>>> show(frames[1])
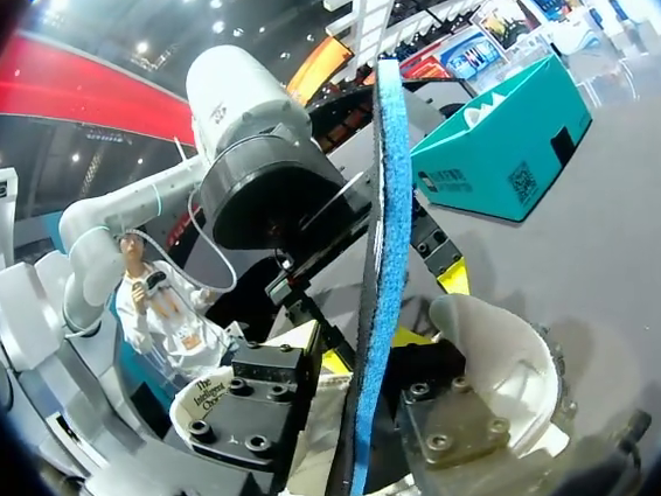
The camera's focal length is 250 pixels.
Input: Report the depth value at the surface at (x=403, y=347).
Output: 86 mm
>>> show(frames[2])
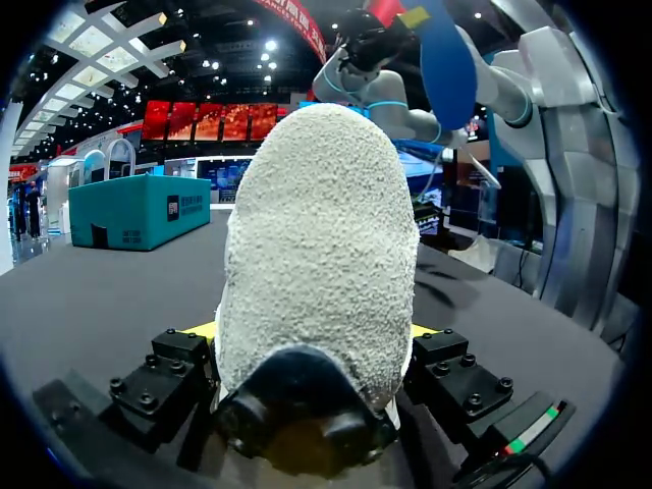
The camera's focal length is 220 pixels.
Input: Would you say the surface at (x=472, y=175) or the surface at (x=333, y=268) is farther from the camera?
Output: the surface at (x=472, y=175)
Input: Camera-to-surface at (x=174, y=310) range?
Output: 161 mm
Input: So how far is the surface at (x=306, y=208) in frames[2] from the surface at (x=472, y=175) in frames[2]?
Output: 5385 mm
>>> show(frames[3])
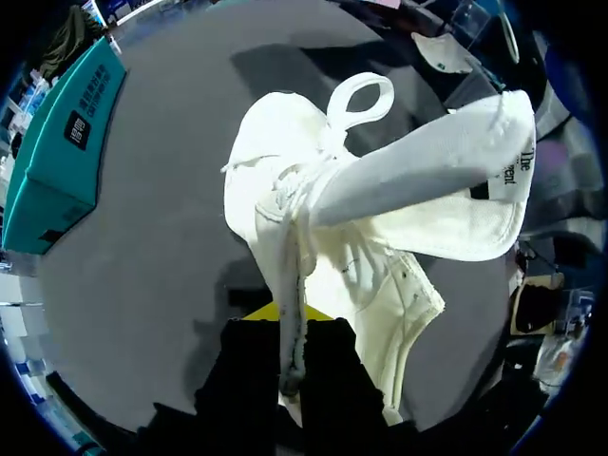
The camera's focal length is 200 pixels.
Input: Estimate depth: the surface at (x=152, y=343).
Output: 163 mm
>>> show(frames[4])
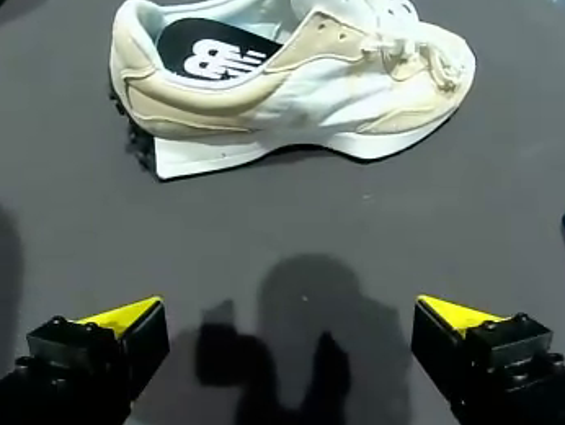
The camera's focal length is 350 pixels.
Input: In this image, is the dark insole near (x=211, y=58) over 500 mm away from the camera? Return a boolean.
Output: false
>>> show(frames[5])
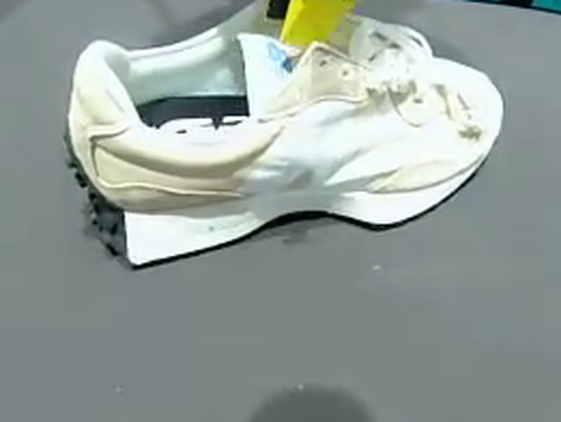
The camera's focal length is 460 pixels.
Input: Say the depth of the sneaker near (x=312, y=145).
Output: 235 mm
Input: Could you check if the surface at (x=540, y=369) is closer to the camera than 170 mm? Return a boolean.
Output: false
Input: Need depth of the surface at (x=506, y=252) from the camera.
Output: 289 mm
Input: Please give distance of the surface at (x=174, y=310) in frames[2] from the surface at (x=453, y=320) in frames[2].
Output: 266 mm
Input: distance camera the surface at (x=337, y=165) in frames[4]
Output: 259 mm
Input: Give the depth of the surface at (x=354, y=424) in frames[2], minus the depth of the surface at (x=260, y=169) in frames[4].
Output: -214 mm
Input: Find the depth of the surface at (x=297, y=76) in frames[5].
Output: 211 mm
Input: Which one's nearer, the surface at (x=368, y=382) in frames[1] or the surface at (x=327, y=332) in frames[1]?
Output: the surface at (x=368, y=382) in frames[1]
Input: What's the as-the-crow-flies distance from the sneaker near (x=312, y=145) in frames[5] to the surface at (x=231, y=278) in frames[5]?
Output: 90 mm
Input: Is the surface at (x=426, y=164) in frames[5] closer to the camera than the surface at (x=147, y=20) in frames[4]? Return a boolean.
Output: false
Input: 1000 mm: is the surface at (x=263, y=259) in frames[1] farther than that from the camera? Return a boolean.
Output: true
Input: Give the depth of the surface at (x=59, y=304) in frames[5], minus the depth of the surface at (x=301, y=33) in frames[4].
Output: 80 mm
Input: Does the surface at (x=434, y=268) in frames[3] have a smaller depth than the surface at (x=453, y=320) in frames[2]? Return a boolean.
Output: false
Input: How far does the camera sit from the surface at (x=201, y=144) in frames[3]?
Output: 207 mm
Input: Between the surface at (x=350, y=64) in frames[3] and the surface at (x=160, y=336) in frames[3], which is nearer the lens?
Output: the surface at (x=160, y=336) in frames[3]
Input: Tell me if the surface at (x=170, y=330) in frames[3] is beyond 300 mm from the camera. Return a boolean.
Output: false
